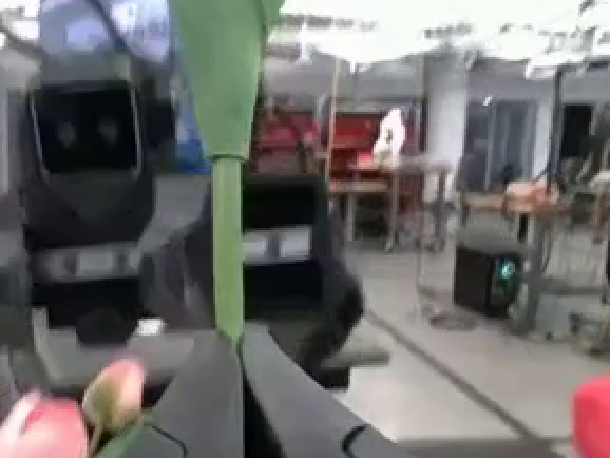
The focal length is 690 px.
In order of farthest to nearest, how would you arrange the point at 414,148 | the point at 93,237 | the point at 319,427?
the point at 414,148
the point at 93,237
the point at 319,427

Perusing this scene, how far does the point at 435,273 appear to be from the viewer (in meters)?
5.309

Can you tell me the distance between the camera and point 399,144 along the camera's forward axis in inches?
203.12

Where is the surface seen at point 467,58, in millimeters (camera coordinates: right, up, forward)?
(1088, 1184, 5097)

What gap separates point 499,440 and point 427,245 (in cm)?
244.1

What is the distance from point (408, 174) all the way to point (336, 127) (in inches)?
24.42

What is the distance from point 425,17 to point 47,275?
16.742 ft

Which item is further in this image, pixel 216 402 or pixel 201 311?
pixel 201 311

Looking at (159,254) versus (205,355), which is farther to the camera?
(159,254)

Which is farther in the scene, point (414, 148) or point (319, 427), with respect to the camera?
point (414, 148)

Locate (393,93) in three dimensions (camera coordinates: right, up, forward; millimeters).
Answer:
(594, 954, 5098)

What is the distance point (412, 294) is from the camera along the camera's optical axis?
5.257 m

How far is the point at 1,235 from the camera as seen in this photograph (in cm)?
24.9

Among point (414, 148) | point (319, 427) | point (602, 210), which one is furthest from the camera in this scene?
point (414, 148)

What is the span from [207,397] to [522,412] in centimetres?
344.4

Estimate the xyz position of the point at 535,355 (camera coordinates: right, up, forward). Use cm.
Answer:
(126.3, -72.3, 414.9)

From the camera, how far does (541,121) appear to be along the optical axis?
5.072 metres

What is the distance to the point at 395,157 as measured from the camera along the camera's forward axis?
5.162 meters

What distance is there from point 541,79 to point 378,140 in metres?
1.123

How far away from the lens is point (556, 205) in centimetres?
452.4

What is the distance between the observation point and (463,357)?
4010 millimetres

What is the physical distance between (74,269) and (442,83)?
5.077 metres

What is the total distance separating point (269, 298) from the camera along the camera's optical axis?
269mm
